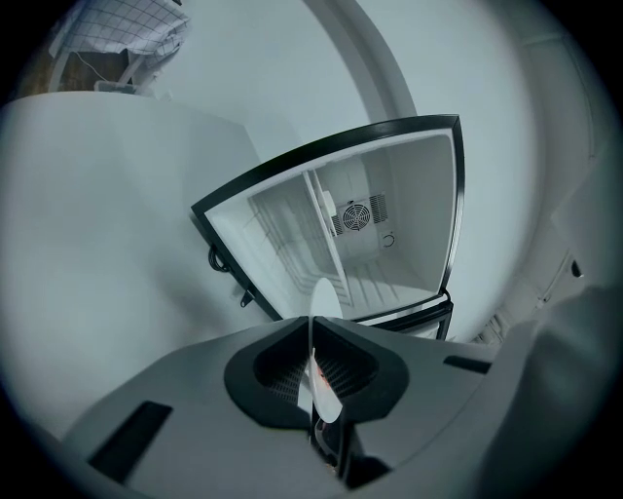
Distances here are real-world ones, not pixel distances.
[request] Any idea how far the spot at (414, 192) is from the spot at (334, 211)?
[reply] 197 millimeters
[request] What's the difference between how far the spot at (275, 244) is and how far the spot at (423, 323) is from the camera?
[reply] 146 millimeters
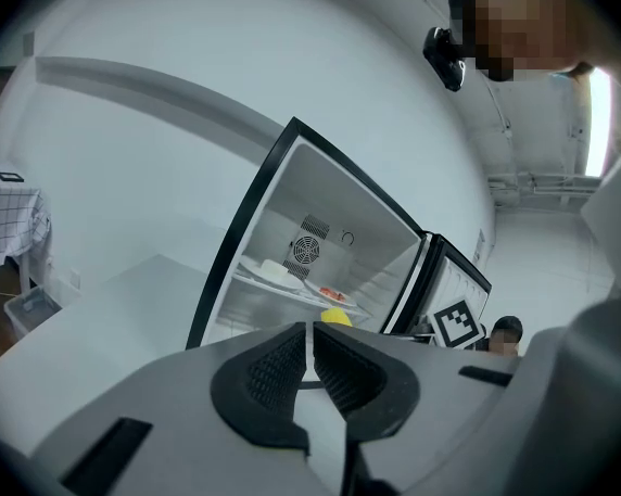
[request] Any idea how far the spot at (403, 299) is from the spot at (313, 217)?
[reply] 327 millimeters
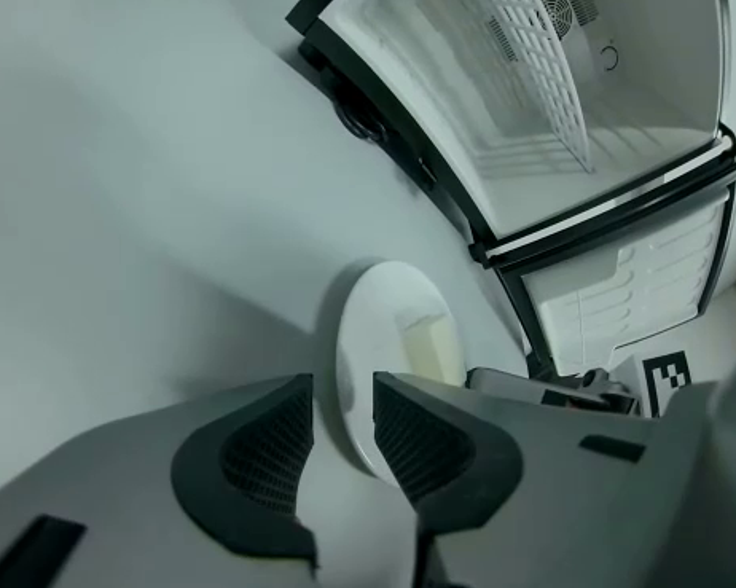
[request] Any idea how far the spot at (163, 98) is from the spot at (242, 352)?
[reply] 153 millimeters
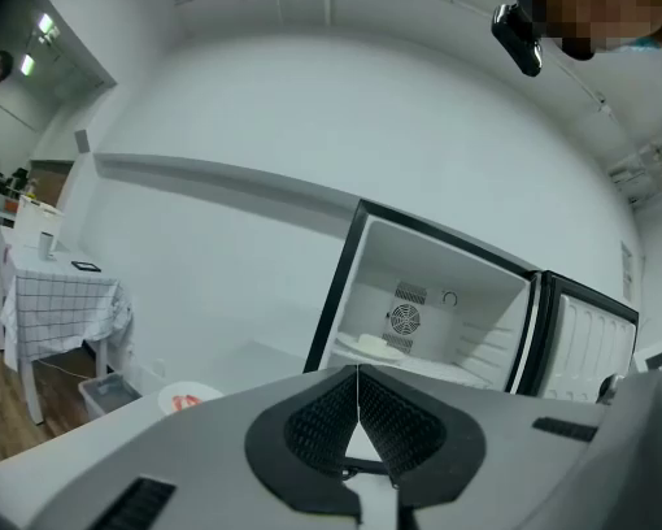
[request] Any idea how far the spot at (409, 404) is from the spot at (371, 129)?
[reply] 1048 millimeters
